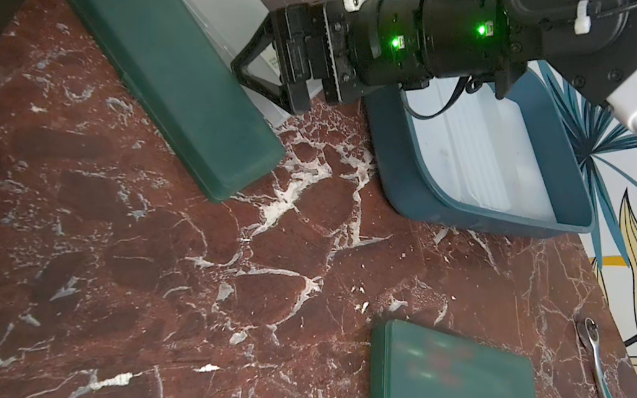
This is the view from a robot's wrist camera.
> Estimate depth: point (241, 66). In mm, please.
344 mm
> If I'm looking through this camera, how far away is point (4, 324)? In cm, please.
23.3 cm
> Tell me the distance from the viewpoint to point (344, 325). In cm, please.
34.5 cm
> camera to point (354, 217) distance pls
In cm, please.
39.9 cm
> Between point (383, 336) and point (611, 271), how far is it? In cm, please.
56.6 cm
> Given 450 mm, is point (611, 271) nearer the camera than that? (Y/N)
N
